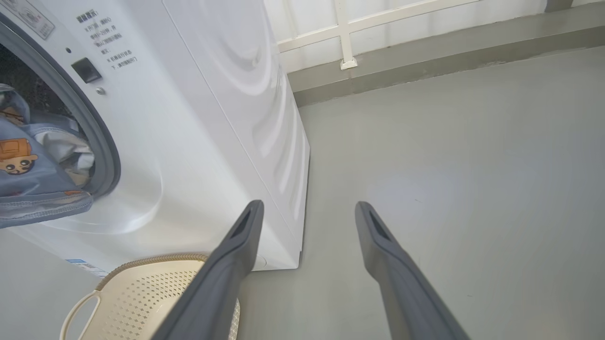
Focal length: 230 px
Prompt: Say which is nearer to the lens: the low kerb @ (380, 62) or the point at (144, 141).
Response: point at (144, 141)

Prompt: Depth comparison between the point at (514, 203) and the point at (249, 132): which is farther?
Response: point at (514, 203)

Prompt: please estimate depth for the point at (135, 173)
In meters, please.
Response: 0.274

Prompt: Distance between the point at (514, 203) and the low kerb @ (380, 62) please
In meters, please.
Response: 0.593

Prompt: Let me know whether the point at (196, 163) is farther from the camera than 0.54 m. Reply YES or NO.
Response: NO.

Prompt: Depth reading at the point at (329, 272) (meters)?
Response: 0.416

